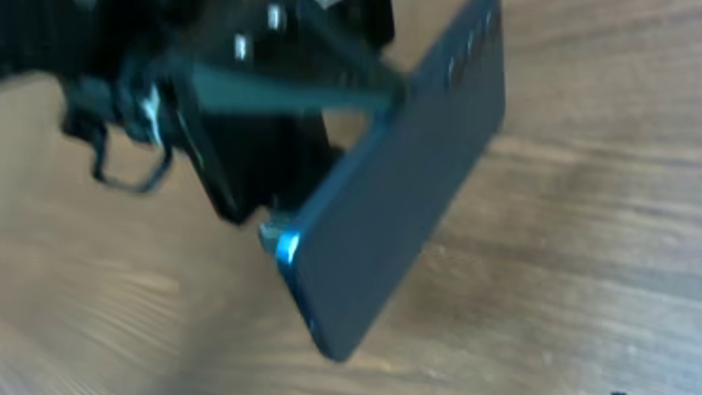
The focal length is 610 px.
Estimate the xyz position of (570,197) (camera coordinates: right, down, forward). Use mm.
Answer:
(128, 1, 374)

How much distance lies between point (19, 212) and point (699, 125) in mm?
796

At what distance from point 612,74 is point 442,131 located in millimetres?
192

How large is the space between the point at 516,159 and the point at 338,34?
20.4 cm

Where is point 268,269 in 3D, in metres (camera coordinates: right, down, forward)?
(-0.067, 0.058, 0.488)

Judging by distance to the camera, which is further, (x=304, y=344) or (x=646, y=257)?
(x=304, y=344)

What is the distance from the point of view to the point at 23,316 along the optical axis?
686mm

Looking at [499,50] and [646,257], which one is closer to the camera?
[499,50]

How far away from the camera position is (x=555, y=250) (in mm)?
364

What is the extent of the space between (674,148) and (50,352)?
1.955ft

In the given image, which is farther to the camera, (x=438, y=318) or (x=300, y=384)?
(x=300, y=384)

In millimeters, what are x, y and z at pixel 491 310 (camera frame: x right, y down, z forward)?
(82, 67, 369)

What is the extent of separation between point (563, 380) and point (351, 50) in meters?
0.211

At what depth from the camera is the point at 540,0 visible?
0.455 m

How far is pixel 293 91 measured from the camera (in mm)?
223

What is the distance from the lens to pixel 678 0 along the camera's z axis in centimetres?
39.4

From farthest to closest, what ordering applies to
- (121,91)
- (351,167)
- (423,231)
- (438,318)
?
1. (438,318)
2. (121,91)
3. (423,231)
4. (351,167)

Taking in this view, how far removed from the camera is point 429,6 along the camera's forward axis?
0.518 m

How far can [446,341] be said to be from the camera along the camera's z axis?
1.233 ft

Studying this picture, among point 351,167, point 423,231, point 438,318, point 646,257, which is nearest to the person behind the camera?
point 351,167

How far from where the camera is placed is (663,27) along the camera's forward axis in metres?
0.392

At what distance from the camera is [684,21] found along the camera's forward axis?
0.385 metres

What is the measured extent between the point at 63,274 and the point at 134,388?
0.223m
